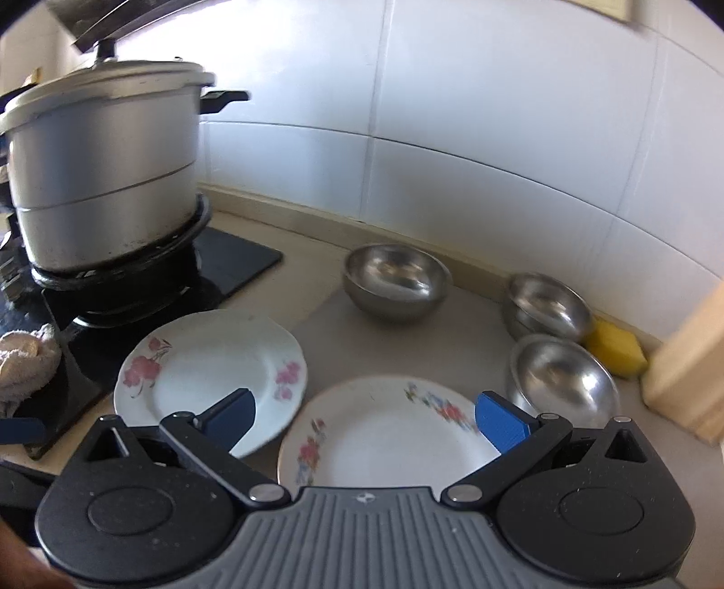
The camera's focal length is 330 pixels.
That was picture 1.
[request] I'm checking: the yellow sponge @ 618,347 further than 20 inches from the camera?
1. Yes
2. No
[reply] 2
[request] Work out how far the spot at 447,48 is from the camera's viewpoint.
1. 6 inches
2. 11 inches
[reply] 2
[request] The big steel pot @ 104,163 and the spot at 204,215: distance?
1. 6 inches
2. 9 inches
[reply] 1
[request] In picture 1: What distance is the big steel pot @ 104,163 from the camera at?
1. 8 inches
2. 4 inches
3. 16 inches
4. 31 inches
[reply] 1
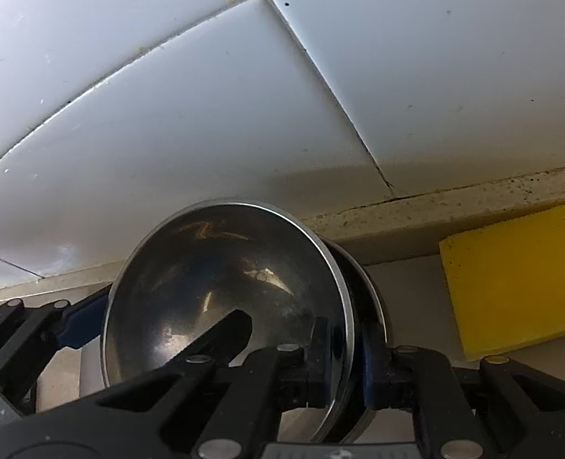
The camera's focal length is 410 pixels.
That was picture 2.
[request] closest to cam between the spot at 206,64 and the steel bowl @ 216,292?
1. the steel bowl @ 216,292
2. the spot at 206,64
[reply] 2
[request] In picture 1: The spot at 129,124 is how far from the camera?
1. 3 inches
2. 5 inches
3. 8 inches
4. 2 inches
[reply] 3
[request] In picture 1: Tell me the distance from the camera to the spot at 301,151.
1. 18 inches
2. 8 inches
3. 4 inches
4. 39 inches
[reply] 1
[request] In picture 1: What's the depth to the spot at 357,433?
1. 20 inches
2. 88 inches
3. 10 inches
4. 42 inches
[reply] 3
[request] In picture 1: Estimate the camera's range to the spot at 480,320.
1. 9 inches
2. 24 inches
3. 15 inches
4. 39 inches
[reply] 3
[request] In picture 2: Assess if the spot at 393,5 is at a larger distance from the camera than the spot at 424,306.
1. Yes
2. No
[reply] 2
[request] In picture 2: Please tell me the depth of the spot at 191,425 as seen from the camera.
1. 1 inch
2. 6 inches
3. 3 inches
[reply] 3
